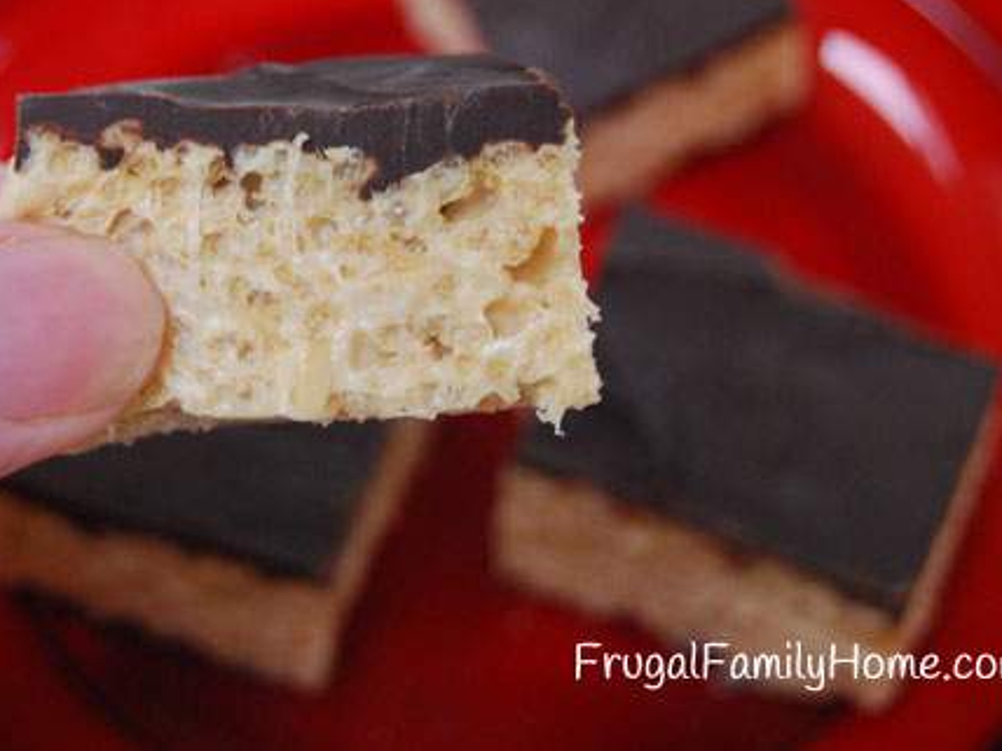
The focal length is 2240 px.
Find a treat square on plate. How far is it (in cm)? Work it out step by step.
Pixel: (752, 459)
Edge pixels: (527, 431), (972, 501)
Size in pixels = sqrt((972 - 527)**2 + (501 - 431)**2) = 450 px
Real size ~ 4.2 cm
Depth = focal length * real size / size in pixels = 2240 * 4.2 / 450 = 20.9 cm
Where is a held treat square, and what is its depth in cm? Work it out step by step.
Pixel: (331, 235)
Edge pixels: (8, 178), (584, 286)
Size in pixels = sqrt((584 - 8)**2 + (286 - 178)**2) = 586 px
Real size ~ 4.1 cm
Depth = focal length * real size / size in pixels = 2240 * 4.1 / 586 = 15.7 cm
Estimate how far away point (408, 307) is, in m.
0.157
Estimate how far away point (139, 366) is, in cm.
15.7
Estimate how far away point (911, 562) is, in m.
0.198
